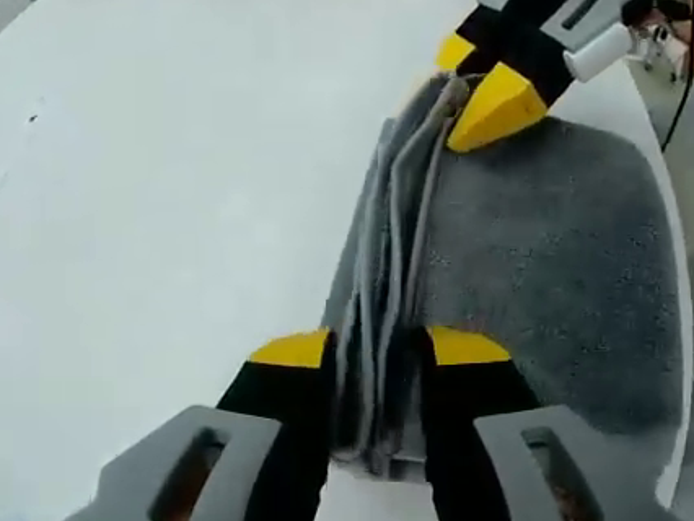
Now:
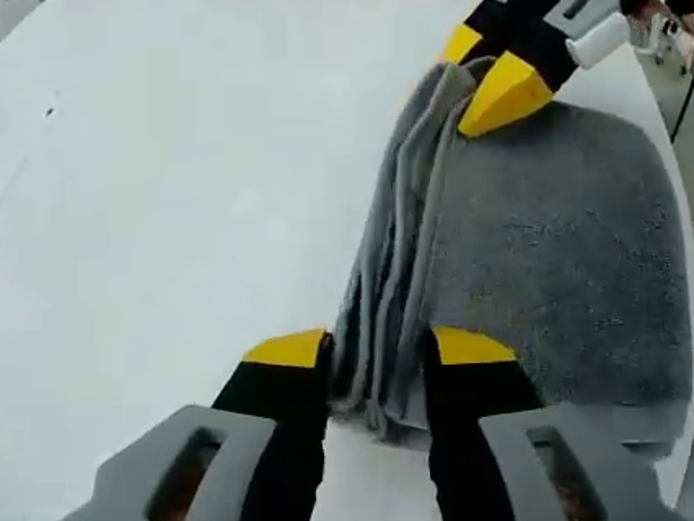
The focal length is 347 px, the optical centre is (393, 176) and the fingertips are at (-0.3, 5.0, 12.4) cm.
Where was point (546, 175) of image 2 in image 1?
[537, 192]
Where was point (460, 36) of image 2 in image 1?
[451, 46]
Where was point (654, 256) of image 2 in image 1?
[645, 278]
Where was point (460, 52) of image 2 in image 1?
[453, 63]
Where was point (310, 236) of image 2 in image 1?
[296, 248]
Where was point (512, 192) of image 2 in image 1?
[502, 210]
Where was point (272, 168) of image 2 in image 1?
[257, 178]
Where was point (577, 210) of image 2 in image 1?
[568, 229]
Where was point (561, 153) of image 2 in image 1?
[552, 171]
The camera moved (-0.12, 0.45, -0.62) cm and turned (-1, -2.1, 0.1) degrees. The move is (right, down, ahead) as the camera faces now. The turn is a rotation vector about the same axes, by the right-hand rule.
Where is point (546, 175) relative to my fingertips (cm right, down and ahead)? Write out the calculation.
Match in image 1: (537, 192)
Lens distortion: small
With the camera's turn undone = (537, 192) rotated by (1, 2.1, -0.1) degrees = (552, 186)
Disparity in y = 186 - 175 = 11 px
Pixels from centre = 186 - 176 = 10 px
Depth = (focal length × move down - pixels from centre × move ahead) / disparity = (347 × 0.45 - 10 × (-0.62)) / 11 = (156.15 - (-6.2)) / 11 = 162.35 / 11 = 14.8 cm
Right of the camera ≈ 7.0 cm
Down from the camera ≈ -0.1 cm
From the fingertips = (right, down, depth) - fingertips = (7.0, -0.1, 14.8) - (-0.3, 5.0, 12.4) = (7.3, -5.1, 2.4) cm
Is that point where the fingertips would close? no
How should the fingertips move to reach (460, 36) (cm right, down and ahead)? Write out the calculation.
Match in image 1: (451, 46)
Lens distortion: small
With the camera's turn undone = (451, 46) rotated by (1, 2.1, -0.1) degrees = (464, 38)
Disparity in x = 464 - 460 = 4 px, too small to triangulate
Estimated depth ≈ 17.1 cm
Right of the camera ≈ 3.6 cm
Down from the camera ≈ -7.4 cm
From the fingertips = (right, down, depth) - fingertips = (3.6, -7.4, 17.1) - (-0.3, 5.0, 12.4) = (3.9, -12.4, 4.7) cm
Is that point where the fingertips would close? no
